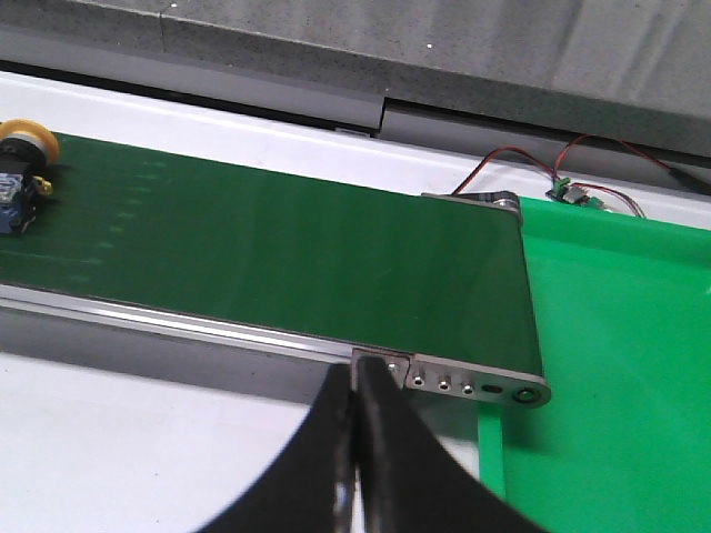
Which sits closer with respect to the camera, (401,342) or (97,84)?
(401,342)

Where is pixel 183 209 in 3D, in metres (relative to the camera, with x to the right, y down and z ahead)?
(-0.112, -0.030, 0.365)

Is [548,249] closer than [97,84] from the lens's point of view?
Yes

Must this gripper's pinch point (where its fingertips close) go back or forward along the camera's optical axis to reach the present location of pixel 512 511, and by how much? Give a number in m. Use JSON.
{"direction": "back", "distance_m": 0.053}

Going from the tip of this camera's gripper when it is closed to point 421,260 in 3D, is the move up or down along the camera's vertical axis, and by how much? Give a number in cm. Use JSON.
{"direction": "up", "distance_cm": 2.7}

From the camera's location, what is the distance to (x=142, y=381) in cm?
34.7

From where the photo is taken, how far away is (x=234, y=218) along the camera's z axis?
366mm

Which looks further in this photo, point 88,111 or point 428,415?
point 88,111

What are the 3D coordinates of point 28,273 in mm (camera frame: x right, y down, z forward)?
(-182, 11, 310)

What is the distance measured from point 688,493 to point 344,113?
0.435 m

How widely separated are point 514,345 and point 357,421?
0.815 feet

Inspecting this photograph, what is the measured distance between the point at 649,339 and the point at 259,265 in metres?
0.304

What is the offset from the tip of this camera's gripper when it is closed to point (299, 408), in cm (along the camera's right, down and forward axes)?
(-3.7, 6.7, 23.4)

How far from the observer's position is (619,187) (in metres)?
0.577

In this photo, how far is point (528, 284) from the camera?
359 millimetres

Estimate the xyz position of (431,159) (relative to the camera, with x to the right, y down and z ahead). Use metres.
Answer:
(0.083, -0.098, 0.570)

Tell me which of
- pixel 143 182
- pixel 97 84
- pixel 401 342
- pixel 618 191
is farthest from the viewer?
pixel 97 84

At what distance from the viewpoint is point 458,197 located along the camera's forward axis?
0.427m

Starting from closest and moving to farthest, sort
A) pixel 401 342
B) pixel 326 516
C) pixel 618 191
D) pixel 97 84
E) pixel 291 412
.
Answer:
1. pixel 326 516
2. pixel 401 342
3. pixel 291 412
4. pixel 618 191
5. pixel 97 84

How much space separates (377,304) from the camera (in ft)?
1.079

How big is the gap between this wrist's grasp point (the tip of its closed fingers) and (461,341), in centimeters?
20.9

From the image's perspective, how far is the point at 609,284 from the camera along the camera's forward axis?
46.4cm

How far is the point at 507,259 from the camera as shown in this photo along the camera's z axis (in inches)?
14.68

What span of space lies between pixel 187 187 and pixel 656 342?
36.8 cm

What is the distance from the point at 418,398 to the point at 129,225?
0.712ft

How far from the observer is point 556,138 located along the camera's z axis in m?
0.566

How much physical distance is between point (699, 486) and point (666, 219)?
0.287 m
